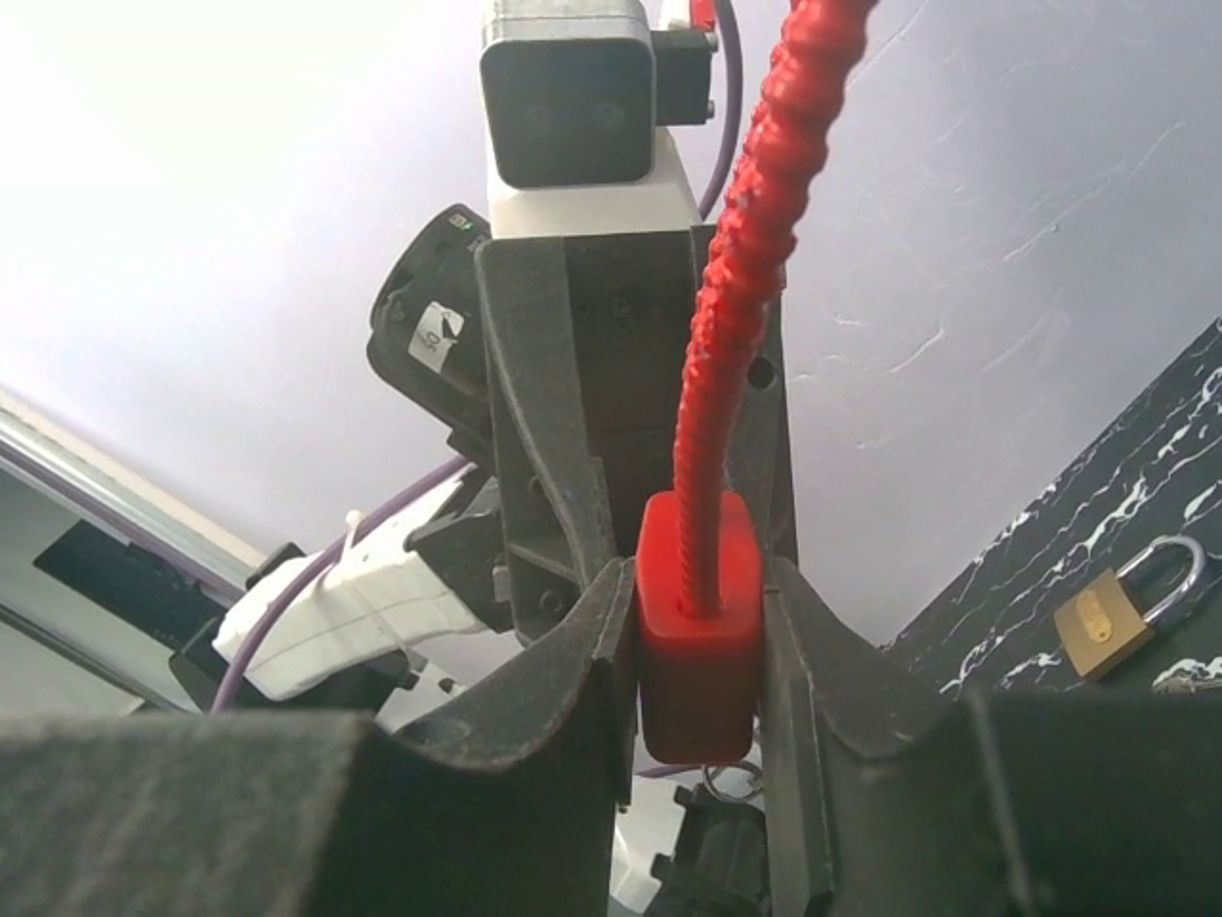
Does the brass padlock fit in 1.9 cm of space side to side? (Y/N) -> N
Actual length of the brass padlock, please. -> Around 10 cm long.
nearer the camera? the brass padlock or the red lock at pixel column 697, row 650 -> The red lock, it seems.
